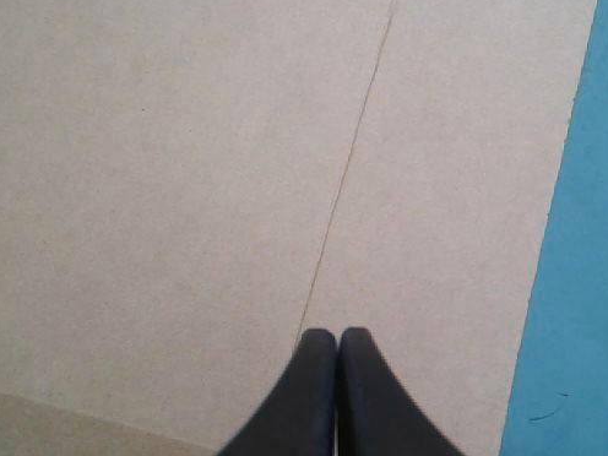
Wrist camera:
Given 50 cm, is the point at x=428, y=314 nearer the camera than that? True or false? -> true
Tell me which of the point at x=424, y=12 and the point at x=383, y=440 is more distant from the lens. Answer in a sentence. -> I'd go with the point at x=424, y=12.
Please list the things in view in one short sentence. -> In view are a dark gripper, a flat beige surface with a thin line across it, a brown strip, and a blue surface.
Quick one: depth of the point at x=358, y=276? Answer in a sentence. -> The depth is 28.4 cm.
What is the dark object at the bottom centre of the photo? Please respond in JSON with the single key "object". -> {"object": "gripper"}
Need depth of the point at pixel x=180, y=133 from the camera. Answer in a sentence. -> It's about 29.3 cm away.
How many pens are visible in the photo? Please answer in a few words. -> There are none.
